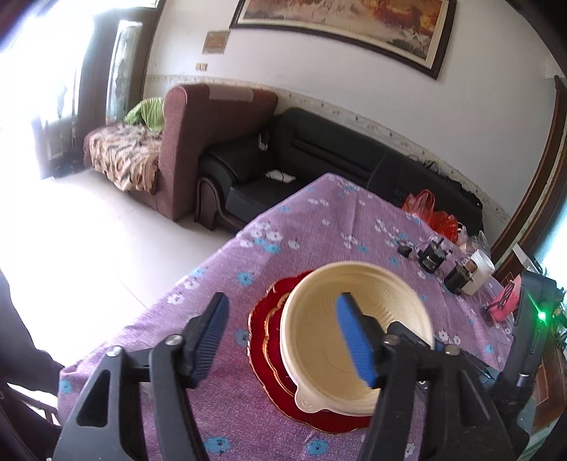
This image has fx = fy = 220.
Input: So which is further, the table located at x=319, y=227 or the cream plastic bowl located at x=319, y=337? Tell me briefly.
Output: The table, by depth.
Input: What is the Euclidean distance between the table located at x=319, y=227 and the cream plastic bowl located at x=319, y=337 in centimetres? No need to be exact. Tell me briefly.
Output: About 28 centimeters.
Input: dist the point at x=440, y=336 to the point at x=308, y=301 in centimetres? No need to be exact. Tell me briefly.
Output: roughly 33 centimeters
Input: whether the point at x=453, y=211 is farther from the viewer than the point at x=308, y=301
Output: Yes.
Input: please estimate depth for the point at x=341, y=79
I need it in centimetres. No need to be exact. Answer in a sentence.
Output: That's 134 centimeters.
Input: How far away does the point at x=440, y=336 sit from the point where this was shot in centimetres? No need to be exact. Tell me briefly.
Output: Estimated at 30 centimeters.
